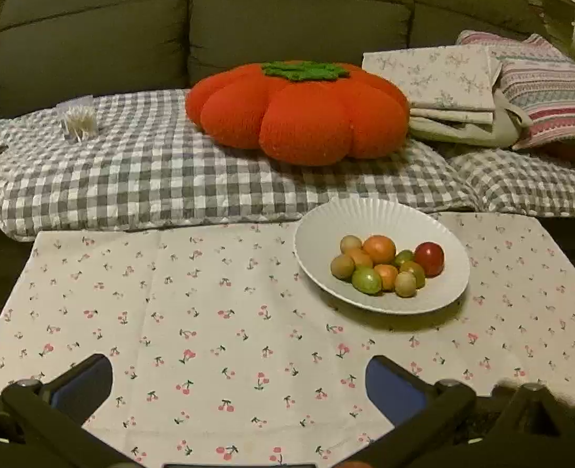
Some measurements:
Q: Find the distance between the striped pillow at 553,91 and the camera. [millimetres] Number only.
A: 669
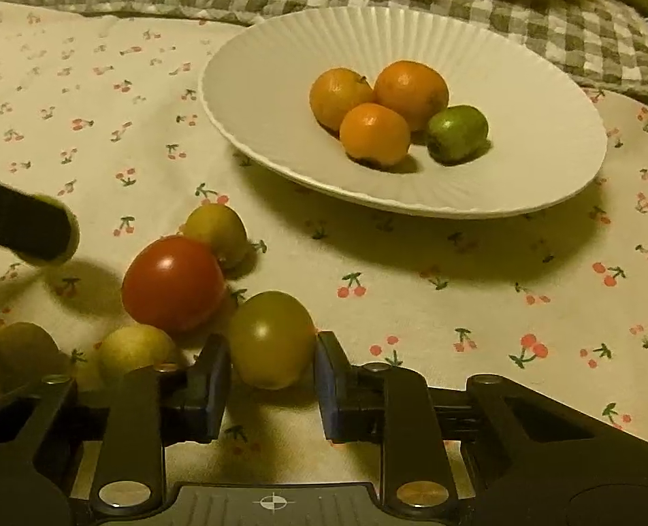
Q: Find the distance between the spot at pixel 50,30 and the camera. [millimetres] Number only.
A: 384
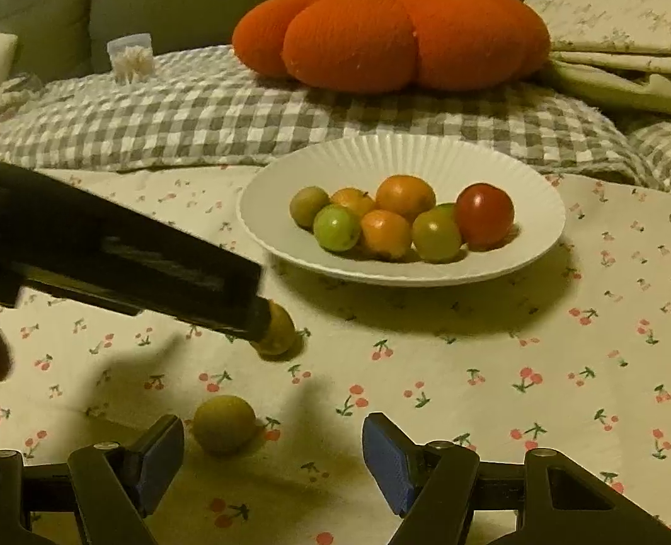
Q: Find the distance between the spot at pixel 219,387 and the camera. [millimetres] Number only.
A: 223
